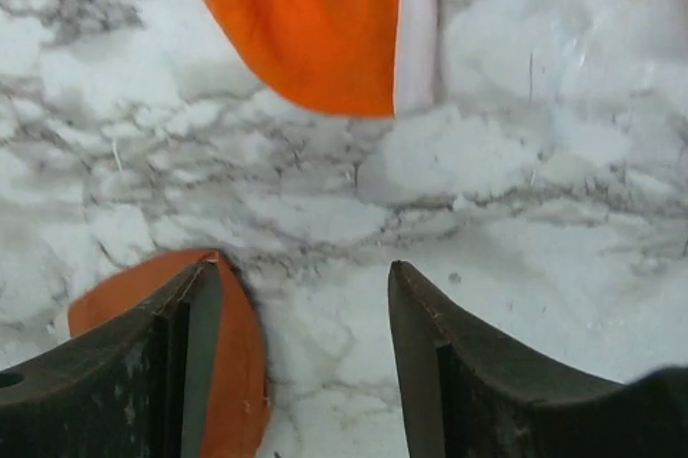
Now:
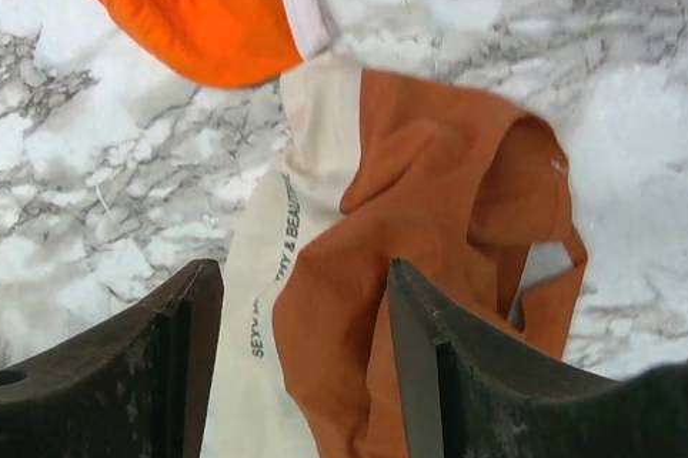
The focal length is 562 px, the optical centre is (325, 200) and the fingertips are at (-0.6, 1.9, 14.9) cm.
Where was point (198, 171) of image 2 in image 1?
[235, 173]
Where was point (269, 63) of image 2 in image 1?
[354, 99]
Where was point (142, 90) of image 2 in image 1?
[196, 58]
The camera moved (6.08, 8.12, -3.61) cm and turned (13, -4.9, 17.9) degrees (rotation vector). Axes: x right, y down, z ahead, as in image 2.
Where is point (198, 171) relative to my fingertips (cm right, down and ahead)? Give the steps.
Same point in image 1: (235, 173)
Lens distortion: small
Without the rotation = (235, 173) rotated by (-13, 4.9, -17.9) degrees = (298, 321)
Disparity in y = 321 - 171 = 150 px
Pixels from centre = 321 - 200 = 121 px
Depth = (focal length * move down - pixels from centre * move ahead) / disparity = (562 * 8.12 - 121 * (-3.61)) / 150 = (4563.44 - (-436.81)) / 150 = 5000.25 / 150 = 33.3 cm
Right of the camera = (x - centre x) * depth / focal length = (198 - 325) * 33.3 / 562 = -7.5 cm
Down from the camera = (y - centre y) * depth / focal length = (171 - 200) * 33.3 / 562 = -1.7 cm
Offset = (right, down, depth) - fingertips = (-7.5, -1.7, 33.3) - (-0.6, 1.9, 14.9) = (-6.9, -3.6, 18.4) cm
Would the fingertips close on that exact spot? no
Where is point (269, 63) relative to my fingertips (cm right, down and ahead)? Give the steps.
Same point in image 1: (354, 99)
Lens distortion: small
Without the rotation = (354, 99) rotated by (-13, 4.9, -17.9) degrees = (389, 214)
Disparity in y = 214 - 63 = 151 px
Pixels from centre = 214 - 200 = 14 px
Depth = (focal length * move down - pixels from centre * move ahead) / disparity = (562 * 8.12 - 14 * (-3.61)) / 151 = (4563.44 - (-50.54)) / 151 = 4613.98 / 151 = 30.6 cm
Right of the camera = (x - centre x) * depth / focal length = (269 - 325) * 30.6 / 562 = -3.0 cm
Down from the camera = (y - centre y) * depth / focal length = (63 - 200) * 30.6 / 562 = -7.5 cm
Offset = (right, down, depth) - fingertips = (-3.0, -7.5, 30.6) - (-0.6, 1.9, 14.9) = (-2.4, -9.4, 15.7) cm
Would the fingertips close on that exact spot? no
